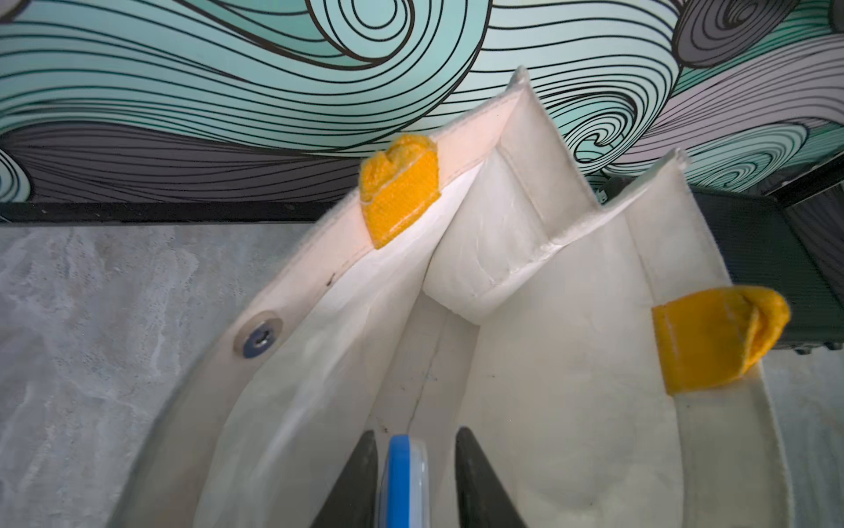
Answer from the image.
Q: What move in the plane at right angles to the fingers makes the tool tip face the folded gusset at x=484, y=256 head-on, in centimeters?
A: right: 4, up: 1
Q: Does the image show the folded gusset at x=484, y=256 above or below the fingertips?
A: above
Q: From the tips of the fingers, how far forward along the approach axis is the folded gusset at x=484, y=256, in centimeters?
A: 11
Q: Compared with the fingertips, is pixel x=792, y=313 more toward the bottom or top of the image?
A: top
